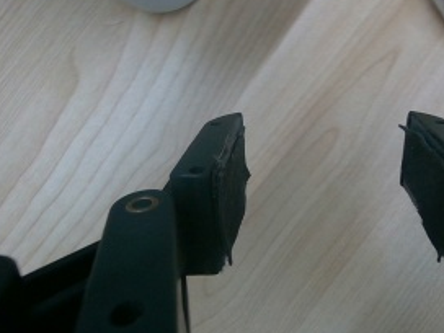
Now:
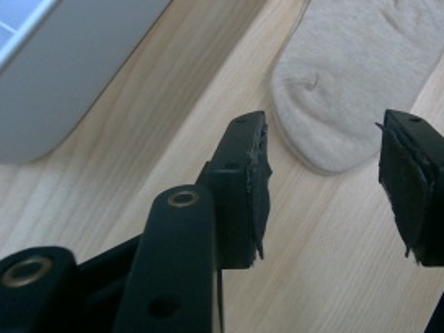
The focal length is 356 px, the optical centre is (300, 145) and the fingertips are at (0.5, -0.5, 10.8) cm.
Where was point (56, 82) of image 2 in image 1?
out of view
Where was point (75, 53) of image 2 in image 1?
out of view
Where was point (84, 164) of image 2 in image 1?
[216, 27]
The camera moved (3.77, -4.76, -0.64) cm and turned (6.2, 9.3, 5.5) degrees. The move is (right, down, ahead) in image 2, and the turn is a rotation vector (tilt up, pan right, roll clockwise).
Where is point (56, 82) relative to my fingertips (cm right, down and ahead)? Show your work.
Same point in image 1: out of view, so can't triangulate
Depth: about 14.3 cm
Right of the camera = (x - centre x) * depth / focal length = (56 - 300) * 14.3 / 356 = -9.8 cm
Down from the camera = (y - centre y) * depth / focal length = (82 - 145) * 14.3 / 356 = -2.5 cm
Offset = (right, down, depth) - fingertips = (-9.8, -2.5, 14.3) - (0.5, -0.5, 10.8) = (-10.3, -2.0, 3.5) cm
Between the fingers? no
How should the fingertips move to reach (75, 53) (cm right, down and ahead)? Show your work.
Same point in image 1: out of view, so can't triangulate
Depth: about 14.3 cm
Right of the camera = (x - centre x) * depth / focal length = (75 - 300) * 14.3 / 356 = -9.0 cm
Down from the camera = (y - centre y) * depth / focal length = (53 - 145) * 14.3 / 356 = -3.7 cm
Offset = (right, down, depth) - fingertips = (-9.0, -3.7, 14.3) - (0.5, -0.5, 10.8) = (-9.5, -3.2, 3.5) cm
Between the fingers? no
